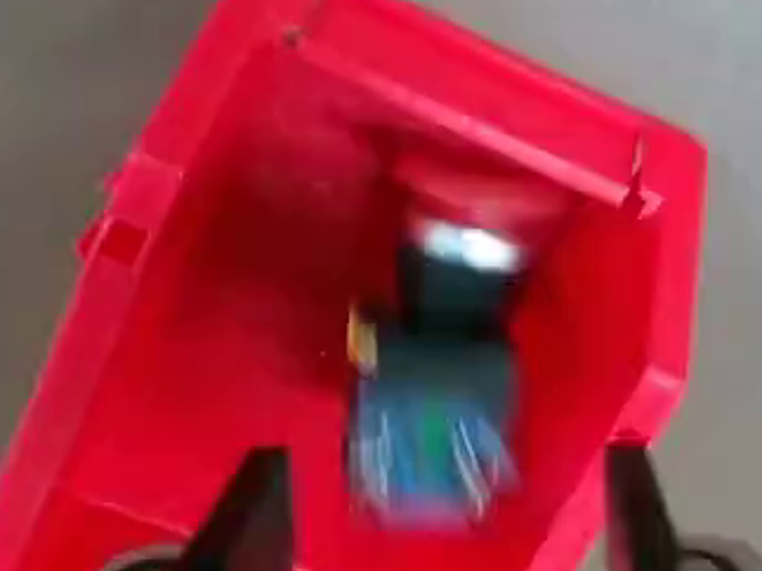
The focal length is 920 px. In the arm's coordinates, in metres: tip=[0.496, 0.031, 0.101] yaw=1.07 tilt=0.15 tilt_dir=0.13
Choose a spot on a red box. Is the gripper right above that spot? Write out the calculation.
Red box: pixel (230, 248)
Where the gripper would land: (443, 312)
Gap right in the image ≈ -0.053 m
Gap up in the image ≈ 0.012 m
Image right, in the arm's axes = (cos(yaw), sin(yaw)) = (cos(1.07), sin(1.07)) = (0.480, 0.877)
Image up, in the arm's axes = (-sin(yaw), cos(yaw)) = (-0.877, 0.480)
Move = gap right · image right + gap up · image up = -0.053 · (0.480, 0.877) + 0.012 · (-0.877, 0.480) = (-0.036, -0.041) m
Target = tip + move = (0.496, 0.031) + (-0.036, -0.041) = (0.460, -0.010) m
Distance to move = √((-0.036)² + (-0.041)²) = 0.055 m
Lined up (within 0.02 m)? 0.055 ≥ 0.02, so no
